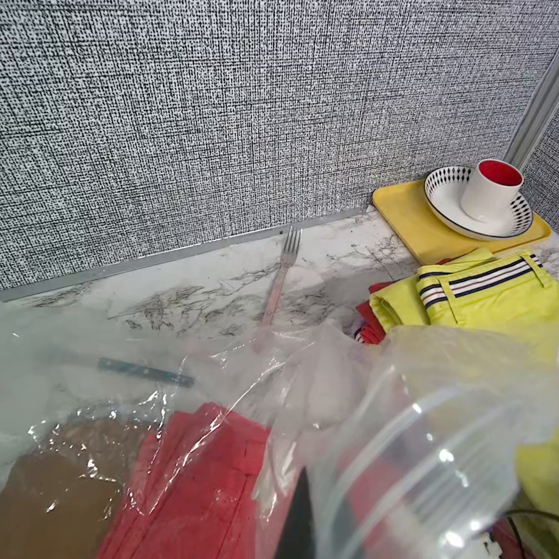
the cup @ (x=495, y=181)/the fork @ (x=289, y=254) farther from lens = The cup.
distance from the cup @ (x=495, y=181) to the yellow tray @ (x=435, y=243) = 175 mm.
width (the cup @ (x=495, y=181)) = 82 mm.
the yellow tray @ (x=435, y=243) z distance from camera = 618 mm.
